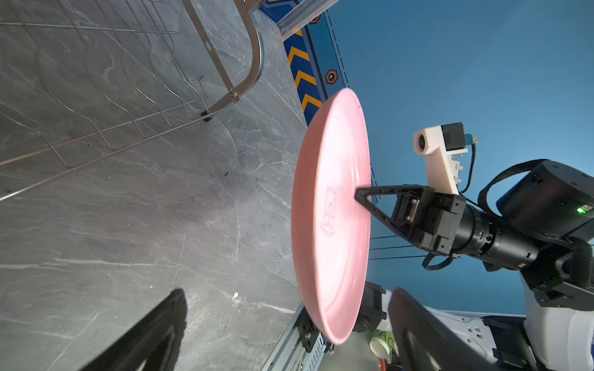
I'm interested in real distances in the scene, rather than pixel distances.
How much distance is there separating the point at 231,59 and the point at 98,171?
337 mm

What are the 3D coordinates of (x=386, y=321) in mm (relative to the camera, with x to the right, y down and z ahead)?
(188, 252, 402)

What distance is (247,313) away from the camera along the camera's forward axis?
337 mm

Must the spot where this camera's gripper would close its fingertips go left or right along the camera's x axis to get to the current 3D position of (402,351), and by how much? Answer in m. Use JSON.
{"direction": "right", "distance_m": 0.048}

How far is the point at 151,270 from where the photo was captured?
24.1 centimetres

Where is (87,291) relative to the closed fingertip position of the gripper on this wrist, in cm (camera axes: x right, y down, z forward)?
(-18.8, 4.5, 10.1)

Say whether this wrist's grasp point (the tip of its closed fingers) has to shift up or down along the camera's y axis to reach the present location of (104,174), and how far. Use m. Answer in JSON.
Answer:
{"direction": "up", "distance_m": 0.058}

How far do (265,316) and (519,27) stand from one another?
823 mm

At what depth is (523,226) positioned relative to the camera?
0.223 meters

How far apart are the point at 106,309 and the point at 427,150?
1.264 ft

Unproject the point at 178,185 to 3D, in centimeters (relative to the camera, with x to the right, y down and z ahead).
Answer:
(-15.4, 0.4, 28.8)

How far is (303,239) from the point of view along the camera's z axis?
116 mm

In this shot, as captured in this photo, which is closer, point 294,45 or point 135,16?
point 135,16

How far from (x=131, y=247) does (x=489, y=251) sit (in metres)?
0.409

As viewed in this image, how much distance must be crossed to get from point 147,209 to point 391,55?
2.342 feet

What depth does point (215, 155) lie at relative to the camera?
354 millimetres

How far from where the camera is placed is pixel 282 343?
0.388m

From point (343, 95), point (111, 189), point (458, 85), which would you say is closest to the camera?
point (343, 95)

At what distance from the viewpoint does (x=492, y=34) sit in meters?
0.515

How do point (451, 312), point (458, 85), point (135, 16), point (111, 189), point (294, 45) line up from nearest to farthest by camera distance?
point (111, 189)
point (135, 16)
point (451, 312)
point (458, 85)
point (294, 45)

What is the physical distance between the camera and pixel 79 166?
0.208 m

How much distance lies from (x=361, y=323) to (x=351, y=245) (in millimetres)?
241

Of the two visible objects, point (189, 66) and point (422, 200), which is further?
point (189, 66)

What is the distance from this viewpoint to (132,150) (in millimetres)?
251

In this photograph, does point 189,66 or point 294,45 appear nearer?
point 189,66

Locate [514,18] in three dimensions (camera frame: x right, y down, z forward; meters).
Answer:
(0.534, -0.362, 0.493)

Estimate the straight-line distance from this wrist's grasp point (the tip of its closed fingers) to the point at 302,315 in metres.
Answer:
0.418
